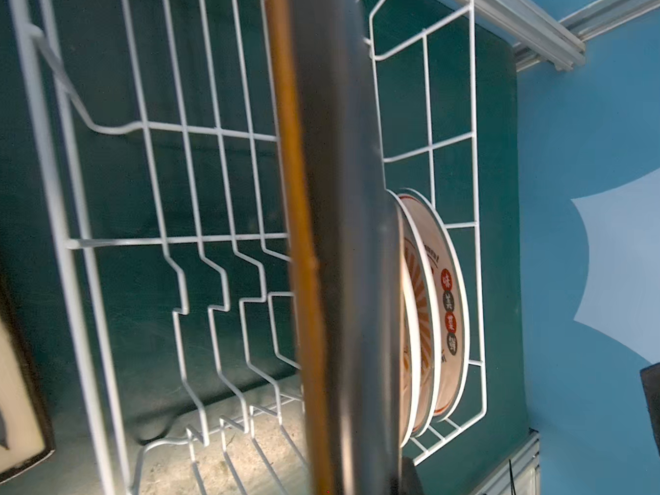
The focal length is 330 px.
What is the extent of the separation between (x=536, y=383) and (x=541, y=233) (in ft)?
0.979

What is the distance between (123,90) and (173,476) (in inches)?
11.03

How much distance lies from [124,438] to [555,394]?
0.720 m

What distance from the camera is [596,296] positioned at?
0.533m

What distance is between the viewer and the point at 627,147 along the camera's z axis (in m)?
0.486

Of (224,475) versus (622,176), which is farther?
(622,176)

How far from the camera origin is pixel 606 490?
53.7cm

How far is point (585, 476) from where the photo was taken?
566 millimetres

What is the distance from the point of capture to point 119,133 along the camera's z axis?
0.844ft

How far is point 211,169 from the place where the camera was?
287 millimetres

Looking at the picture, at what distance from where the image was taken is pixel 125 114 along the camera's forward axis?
10.24 inches

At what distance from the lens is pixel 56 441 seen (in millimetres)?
242

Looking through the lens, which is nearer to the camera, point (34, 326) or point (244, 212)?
point (34, 326)

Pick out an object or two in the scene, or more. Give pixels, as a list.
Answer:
- black-backed square plate (339,267)

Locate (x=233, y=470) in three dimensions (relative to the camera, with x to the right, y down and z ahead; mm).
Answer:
(-86, 190, 298)

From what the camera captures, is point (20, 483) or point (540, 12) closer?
point (20, 483)

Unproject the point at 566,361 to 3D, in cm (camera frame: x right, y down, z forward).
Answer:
(46.9, 21.0, 58.1)

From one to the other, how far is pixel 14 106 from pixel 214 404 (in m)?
0.235
